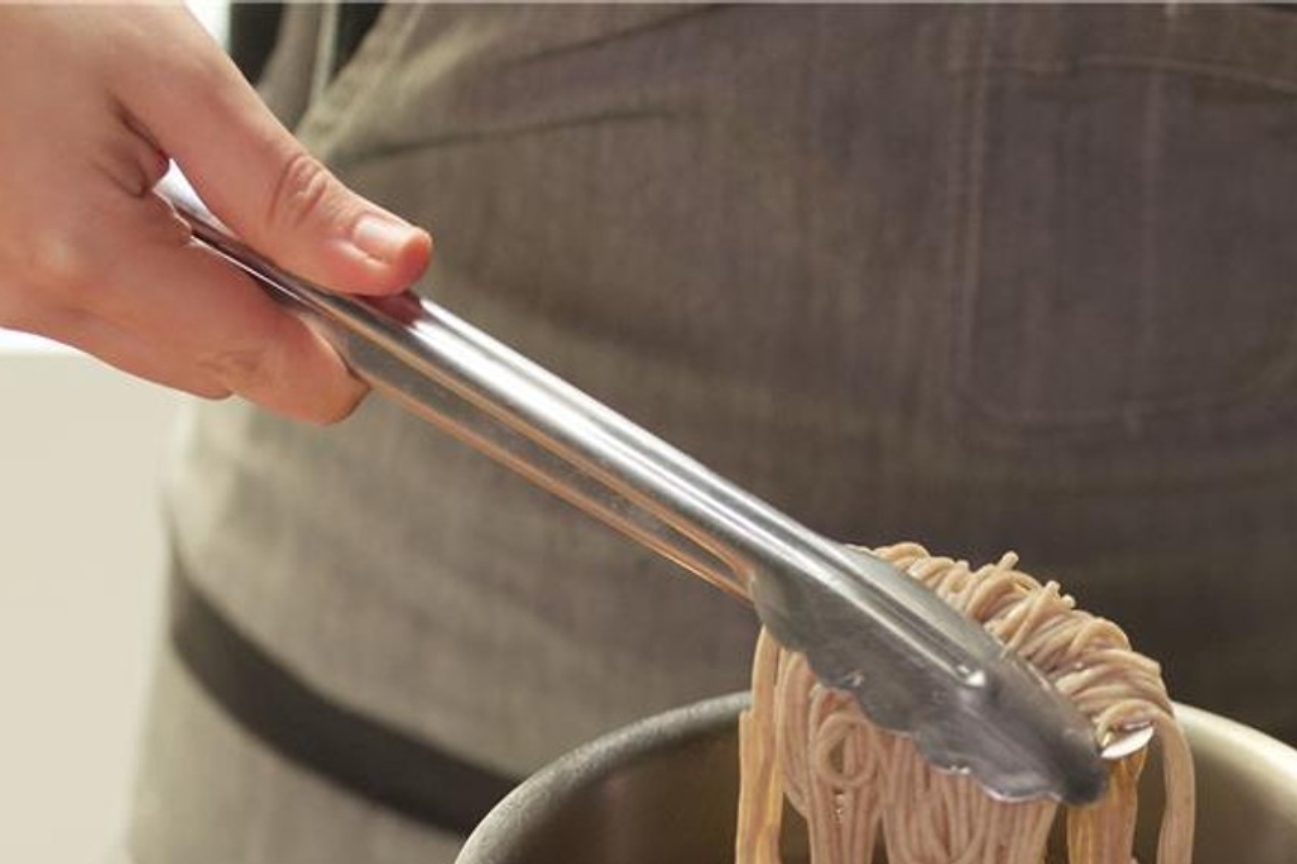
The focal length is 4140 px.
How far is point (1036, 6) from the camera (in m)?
1.098
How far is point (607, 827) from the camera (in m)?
0.897
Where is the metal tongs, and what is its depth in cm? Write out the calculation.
Location: (714, 540)
Edge pixels: (162, 192), (1104, 778)
Span in pixels = √((1104 - 162)² + (778 - 192)²) = 1109 px
Real span ≈ 21.8 cm
Distance = focal length · real span / span in pixels = 4140 · 21.8 / 1109 = 81.4 cm
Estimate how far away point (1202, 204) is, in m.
1.144
